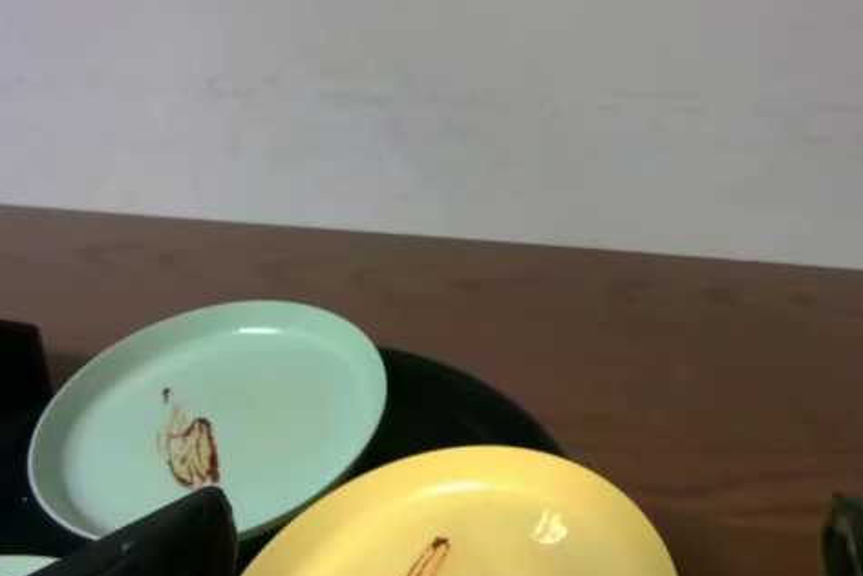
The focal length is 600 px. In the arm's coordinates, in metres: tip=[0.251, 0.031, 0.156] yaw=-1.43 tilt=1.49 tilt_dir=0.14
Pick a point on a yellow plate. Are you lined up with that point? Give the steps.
Yellow plate: pixel (525, 567)
Spot straight below the gripper: below the image
Gap right in the image ≈ -0.001 m
Gap up in the image ≈ 0.108 m
Image right, in the arm's axes = (cos(yaw), sin(yaw)) = (cos(-1.43), sin(-1.43)) = (0.140, -0.990)
Image up, in the arm's axes = (-sin(yaw), cos(yaw)) = (0.990, 0.140)
Move = gap right × image right + gap up × image up = -0.001 × (0.140, -0.990) + 0.108 × (0.990, 0.140) = (0.107, 0.016) m
New position = tip + move = (0.251, 0.031) + (0.107, 0.016) = (0.358, 0.047) m
Length of the move = √(0.107² + 0.016²) = 0.108 m
Lined up (within 0.02 m)? 0.108 ≥ 0.02, so no
